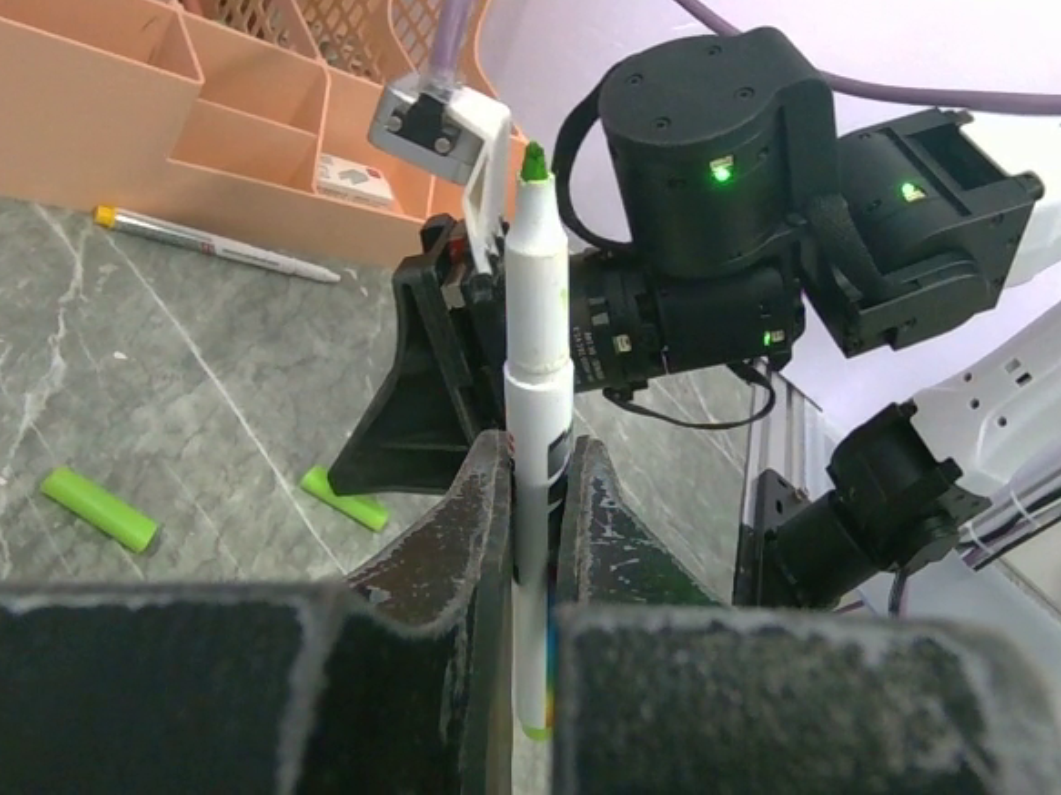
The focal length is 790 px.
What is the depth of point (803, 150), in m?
0.251
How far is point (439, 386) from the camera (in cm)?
31.0
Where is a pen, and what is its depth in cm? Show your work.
Location: (119, 221)
Edges: (96, 214), (339, 277)
Apparent size = sqrt((339 - 96)**2 + (277 - 214)**2) = 251 px
Actual size ~ 12.7 cm
Distance from the camera = focal length * actual size / apparent size = 790 * 12.7 / 251 = 40.0 cm
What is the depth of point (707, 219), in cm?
25.0
